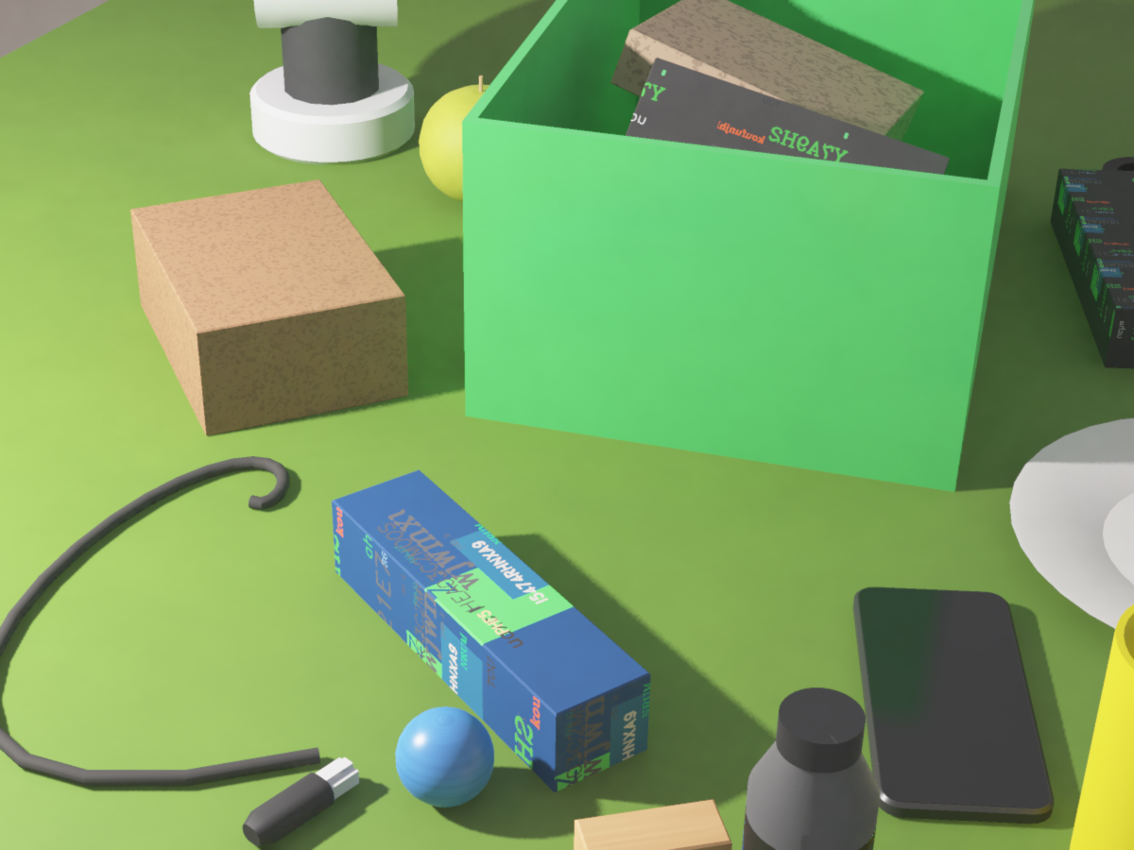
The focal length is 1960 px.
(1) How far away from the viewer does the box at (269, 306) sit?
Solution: Somewhere near 102.1 centimetres.
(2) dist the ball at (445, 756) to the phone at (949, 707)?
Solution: It comes to 22.3 centimetres.
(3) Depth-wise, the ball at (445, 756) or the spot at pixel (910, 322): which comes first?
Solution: The ball at (445, 756) is in front.
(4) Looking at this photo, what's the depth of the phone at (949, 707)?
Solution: The depth is 84.3 centimetres.
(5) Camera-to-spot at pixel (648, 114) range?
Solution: It's 102.9 centimetres away.
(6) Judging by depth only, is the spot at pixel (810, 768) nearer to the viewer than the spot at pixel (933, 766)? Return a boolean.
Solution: true
